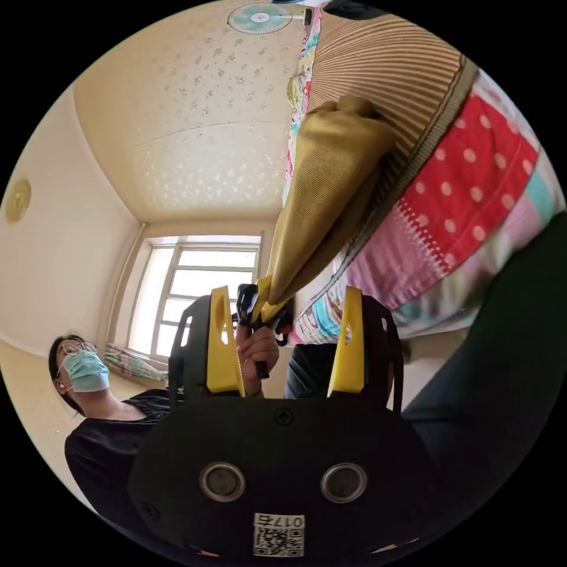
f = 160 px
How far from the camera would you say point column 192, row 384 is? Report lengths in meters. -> around 0.06m
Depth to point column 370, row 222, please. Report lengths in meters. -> around 0.14m
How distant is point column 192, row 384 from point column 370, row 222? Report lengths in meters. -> around 0.18m
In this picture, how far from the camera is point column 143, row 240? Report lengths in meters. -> around 2.18m
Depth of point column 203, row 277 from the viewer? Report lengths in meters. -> around 2.26m
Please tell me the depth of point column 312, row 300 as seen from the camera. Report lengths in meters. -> around 0.39m
